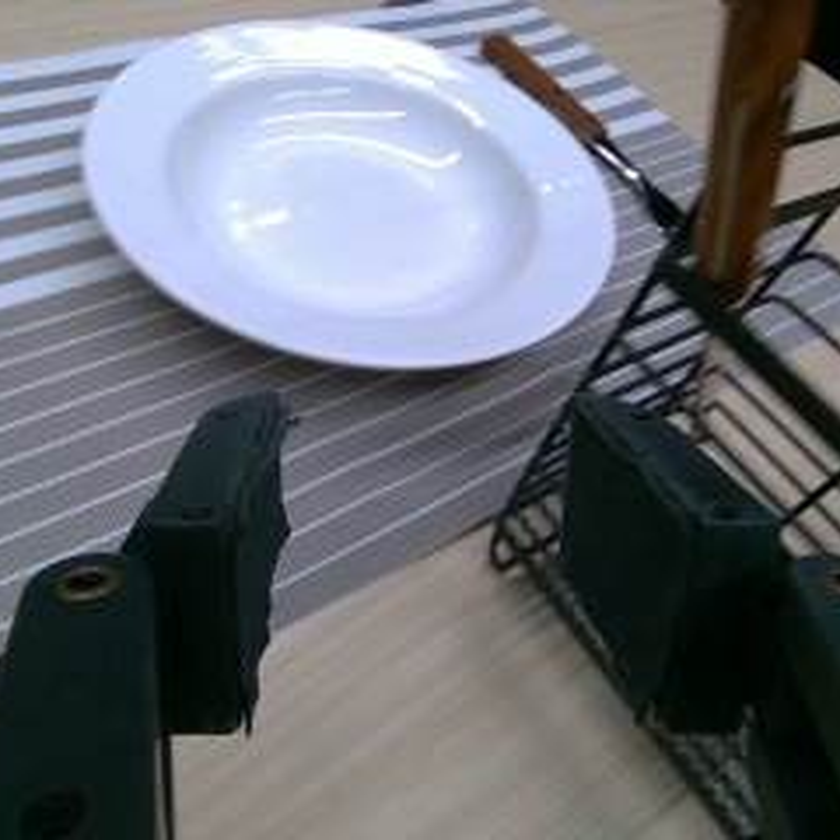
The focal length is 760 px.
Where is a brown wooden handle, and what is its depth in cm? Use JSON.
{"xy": [754, 40], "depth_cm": 11.1}
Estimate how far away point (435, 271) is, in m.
0.312
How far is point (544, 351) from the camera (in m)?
0.306
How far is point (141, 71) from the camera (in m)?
0.311
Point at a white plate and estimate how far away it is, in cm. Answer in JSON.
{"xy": [344, 194], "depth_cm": 32.9}
